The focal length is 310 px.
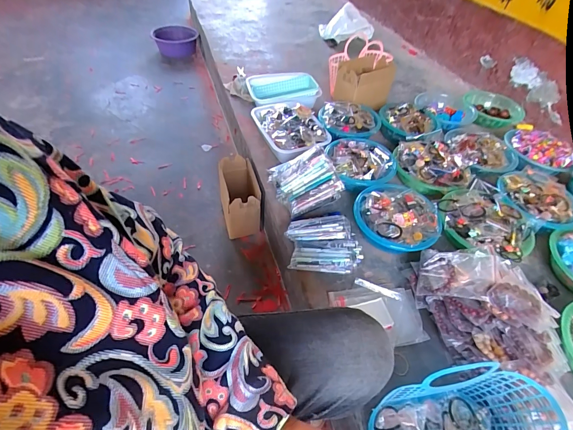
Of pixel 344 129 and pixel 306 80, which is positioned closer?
pixel 344 129

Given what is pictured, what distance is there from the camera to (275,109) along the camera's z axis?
1.10m

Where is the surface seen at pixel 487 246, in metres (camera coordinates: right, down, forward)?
(0.503, 0.080, 0.770)

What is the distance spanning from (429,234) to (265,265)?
0.53 metres

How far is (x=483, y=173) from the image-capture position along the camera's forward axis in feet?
3.33

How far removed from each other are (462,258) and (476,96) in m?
0.98

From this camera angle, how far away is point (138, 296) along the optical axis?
193mm

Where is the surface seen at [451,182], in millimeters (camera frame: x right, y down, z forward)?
(495, -99, 924)

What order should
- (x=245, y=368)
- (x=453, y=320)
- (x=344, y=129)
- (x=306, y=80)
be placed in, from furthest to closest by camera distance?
(x=306, y=80) → (x=344, y=129) → (x=453, y=320) → (x=245, y=368)

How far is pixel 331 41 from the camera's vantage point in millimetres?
1653

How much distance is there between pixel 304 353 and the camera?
1.315 ft

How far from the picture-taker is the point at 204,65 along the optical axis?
198.7cm

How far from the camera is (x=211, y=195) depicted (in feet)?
3.85

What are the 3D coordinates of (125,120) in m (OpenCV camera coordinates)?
(-0.819, -0.483, 1.569)

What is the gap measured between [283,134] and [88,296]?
921 mm

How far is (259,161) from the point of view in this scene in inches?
43.76

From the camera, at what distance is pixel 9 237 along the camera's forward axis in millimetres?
149

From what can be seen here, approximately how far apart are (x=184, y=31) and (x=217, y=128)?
1.16 metres

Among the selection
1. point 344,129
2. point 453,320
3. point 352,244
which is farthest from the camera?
point 344,129

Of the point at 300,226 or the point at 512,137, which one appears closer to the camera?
the point at 300,226

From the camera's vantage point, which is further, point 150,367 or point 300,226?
point 300,226

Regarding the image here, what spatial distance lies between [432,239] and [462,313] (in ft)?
0.60

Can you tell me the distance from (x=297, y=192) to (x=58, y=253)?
0.72 metres
